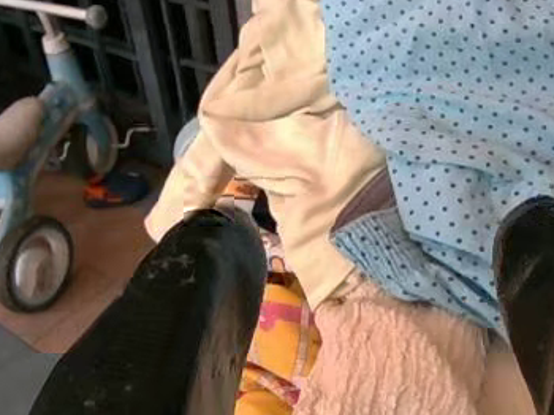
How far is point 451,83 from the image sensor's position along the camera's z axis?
280 millimetres

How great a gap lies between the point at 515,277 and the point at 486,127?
0.609 ft

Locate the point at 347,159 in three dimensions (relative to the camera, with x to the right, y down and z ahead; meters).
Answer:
(0.035, -0.023, 0.309)

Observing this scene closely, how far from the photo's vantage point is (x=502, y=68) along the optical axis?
27.5cm

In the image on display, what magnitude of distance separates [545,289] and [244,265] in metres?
0.041

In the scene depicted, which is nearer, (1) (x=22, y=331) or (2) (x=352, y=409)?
(2) (x=352, y=409)

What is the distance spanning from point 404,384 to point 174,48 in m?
1.265

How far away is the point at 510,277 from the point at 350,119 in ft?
0.741

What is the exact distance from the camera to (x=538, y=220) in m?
0.090

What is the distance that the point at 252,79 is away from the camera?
372mm

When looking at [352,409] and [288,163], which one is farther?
[288,163]

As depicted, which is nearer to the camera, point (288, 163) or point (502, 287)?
point (502, 287)

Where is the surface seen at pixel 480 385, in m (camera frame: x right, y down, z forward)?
(0.080, 0.070, 0.248)

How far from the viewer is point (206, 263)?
0.258 ft

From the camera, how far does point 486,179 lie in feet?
0.855

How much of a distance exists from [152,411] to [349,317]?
0.679ft

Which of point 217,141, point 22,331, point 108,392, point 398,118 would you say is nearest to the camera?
point 108,392

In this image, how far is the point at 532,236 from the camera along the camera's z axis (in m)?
0.088

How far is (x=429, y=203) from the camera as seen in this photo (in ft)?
0.864

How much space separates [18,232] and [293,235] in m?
1.009

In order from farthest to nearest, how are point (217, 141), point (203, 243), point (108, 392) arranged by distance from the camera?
point (217, 141), point (203, 243), point (108, 392)

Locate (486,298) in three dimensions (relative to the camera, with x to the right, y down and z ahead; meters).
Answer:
(0.085, 0.037, 0.257)

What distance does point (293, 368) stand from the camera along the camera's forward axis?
30.9 cm
